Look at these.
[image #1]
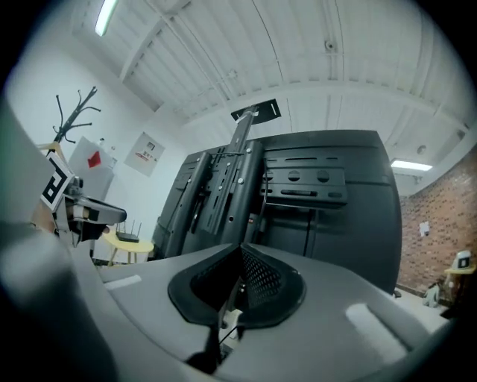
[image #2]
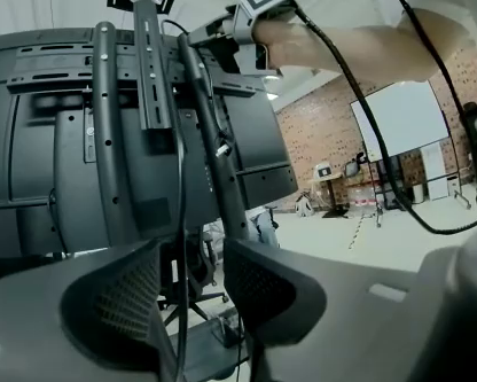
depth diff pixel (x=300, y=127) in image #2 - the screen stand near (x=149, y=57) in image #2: 3.4 m.
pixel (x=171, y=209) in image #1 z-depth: 0.6 m.
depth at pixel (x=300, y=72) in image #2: 3.0 m.
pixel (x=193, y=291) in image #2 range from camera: 1.1 m.
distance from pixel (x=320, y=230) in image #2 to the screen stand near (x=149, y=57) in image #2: 3.2 m.
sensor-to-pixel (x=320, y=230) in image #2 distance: 2.9 m.
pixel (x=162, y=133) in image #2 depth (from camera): 0.4 m.
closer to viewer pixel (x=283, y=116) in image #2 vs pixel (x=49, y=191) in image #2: Pixel (x=49, y=191) in image #2.
